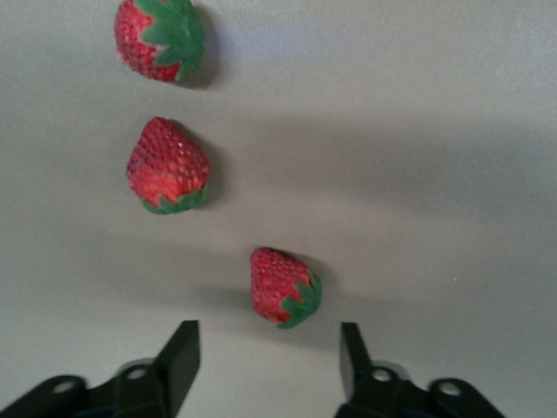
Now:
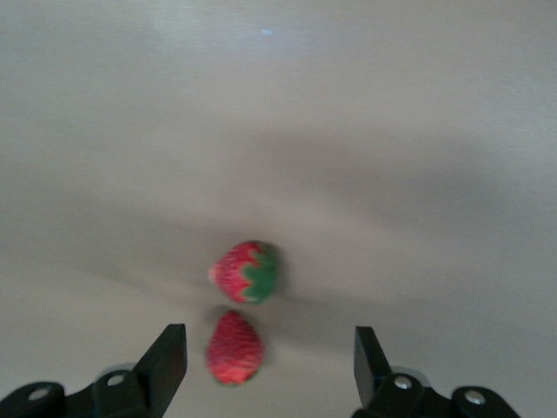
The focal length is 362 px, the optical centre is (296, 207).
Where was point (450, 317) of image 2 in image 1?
[454, 91]
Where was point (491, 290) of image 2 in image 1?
[511, 35]
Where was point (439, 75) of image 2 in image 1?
out of view
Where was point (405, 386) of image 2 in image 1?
on the gripper
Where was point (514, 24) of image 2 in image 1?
out of view
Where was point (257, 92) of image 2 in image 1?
out of view
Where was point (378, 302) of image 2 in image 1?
[348, 80]
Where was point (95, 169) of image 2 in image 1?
out of view
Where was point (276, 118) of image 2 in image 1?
out of view
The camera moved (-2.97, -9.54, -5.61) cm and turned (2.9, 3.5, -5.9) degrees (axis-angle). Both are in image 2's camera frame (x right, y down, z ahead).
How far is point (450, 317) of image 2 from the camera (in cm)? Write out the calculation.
In image 1: (454, 91)
Lens distortion: small
With the camera's turn undone = (454, 91) rotated by (-2.9, -3.5, 5.9) degrees = (436, 128)
Disparity in y = 128 − 317 = -189 px
Pixels from centre = 128 − 207 = -79 px
Depth = (focal length × move down − pixels from centre × move ahead) ÷ disparity = (362 × (-9.54) − (-79) × (-5.61)) ÷ (-189) = (-3453.48 − 443.19) ÷ (-189) = -3896.67 ÷ (-189) = 20.6 cm
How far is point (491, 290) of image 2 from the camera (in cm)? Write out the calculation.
In image 1: (511, 35)
Lens distortion: small
With the camera's turn undone = (511, 35) rotated by (-2.9, -3.5, 5.9) degrees = (493, 83)
Disparity in y = 83 − 290 = -207 px
Pixels from centre = 83 − 207 = -124 px
Depth = (focal length × move down − pixels from centre × move ahead) ÷ disparity = (362 × (-9.54) − (-124) × (-5.61)) ÷ (-207) = (-3453.48 − 695.64) ÷ (-207) = -4149.12 ÷ (-207) = 20.0 cm
